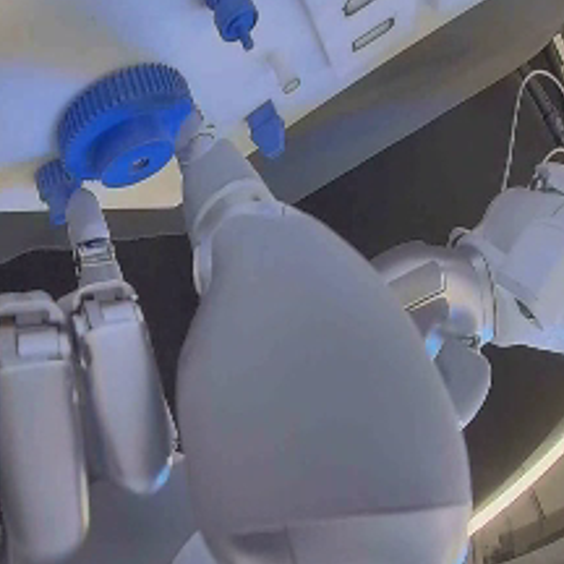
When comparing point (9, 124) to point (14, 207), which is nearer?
point (9, 124)

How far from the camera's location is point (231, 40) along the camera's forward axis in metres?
0.10

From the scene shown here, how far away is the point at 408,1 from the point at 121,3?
5.46 inches

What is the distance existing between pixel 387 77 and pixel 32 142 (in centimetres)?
25.9

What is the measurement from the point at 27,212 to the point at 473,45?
0.39 meters

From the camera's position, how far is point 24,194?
0.14 m

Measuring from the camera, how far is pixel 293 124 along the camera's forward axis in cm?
26.5

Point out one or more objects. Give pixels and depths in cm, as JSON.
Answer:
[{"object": "gear", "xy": [126, 124], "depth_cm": 11.8}]

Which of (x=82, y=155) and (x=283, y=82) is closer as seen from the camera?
(x=82, y=155)

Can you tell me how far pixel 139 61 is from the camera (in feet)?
0.36

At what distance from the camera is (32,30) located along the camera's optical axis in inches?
2.74

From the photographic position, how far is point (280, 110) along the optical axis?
22.5cm

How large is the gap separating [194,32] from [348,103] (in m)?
0.20

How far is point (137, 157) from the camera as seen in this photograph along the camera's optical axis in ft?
0.43

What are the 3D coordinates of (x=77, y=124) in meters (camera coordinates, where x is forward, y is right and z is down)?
(0.106, -0.072, -0.046)

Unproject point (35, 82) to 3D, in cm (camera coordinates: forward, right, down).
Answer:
(8.7, -7.7, -5.3)

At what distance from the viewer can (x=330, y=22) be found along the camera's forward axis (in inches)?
5.44

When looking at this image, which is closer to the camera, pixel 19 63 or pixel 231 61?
pixel 19 63
